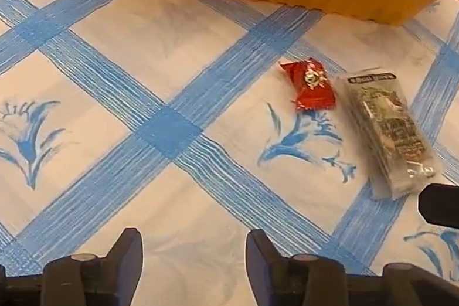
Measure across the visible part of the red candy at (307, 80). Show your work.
True size ≈ 3.2 cm
Edge pixels: (301, 61), (318, 109)
Size in the image = √((318 − 301)² + (109 − 61)²) = 51 px
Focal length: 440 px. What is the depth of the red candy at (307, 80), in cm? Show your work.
Distance from the camera = focal length × true size ÷ size in the image = 440 × 3.2 ÷ 51 = 27.6 cm
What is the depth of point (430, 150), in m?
0.238
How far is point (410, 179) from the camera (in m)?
0.228
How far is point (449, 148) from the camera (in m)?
0.268
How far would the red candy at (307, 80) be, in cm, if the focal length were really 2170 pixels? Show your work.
Distance from the camera = focal length × true size ÷ size in the image = 2170 × 3.2 ÷ 51 = 136.2 cm
